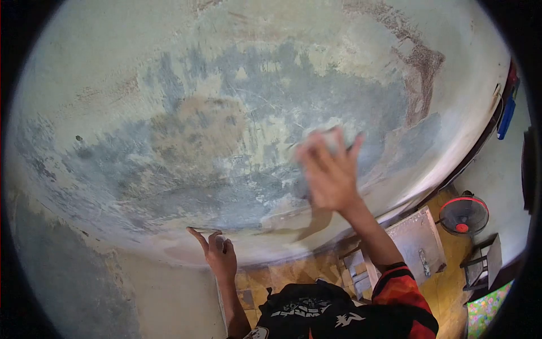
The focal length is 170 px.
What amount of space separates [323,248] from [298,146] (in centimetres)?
143.5

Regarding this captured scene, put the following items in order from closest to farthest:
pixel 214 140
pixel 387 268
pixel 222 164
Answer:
pixel 214 140 → pixel 222 164 → pixel 387 268

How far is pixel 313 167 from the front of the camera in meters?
0.252

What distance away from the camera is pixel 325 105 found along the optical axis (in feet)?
0.624

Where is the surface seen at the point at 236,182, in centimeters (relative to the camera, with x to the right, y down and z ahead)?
(-5.8, 2.0, 28.2)

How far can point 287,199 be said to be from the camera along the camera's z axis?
0.380 metres

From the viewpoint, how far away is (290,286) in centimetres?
106.9

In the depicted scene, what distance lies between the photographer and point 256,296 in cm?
123.8

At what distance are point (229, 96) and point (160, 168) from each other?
147mm

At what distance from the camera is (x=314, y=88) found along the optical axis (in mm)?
167

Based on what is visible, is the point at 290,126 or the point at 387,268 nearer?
the point at 290,126

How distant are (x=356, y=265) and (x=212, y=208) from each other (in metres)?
1.308

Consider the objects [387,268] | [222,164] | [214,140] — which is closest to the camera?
[214,140]

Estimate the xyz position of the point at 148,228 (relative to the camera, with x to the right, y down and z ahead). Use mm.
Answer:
(-349, 165, 385)

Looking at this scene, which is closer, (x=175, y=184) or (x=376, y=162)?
(x=175, y=184)

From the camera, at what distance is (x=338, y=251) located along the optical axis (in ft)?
4.500

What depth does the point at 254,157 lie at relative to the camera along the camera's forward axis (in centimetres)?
24.1

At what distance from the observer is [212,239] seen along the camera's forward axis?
0.419m

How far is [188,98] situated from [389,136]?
323mm

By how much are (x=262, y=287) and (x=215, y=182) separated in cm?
142.4

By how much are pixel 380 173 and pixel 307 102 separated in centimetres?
33.8

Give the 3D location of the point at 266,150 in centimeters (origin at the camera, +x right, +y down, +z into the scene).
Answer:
(-0.7, -2.8, 23.4)
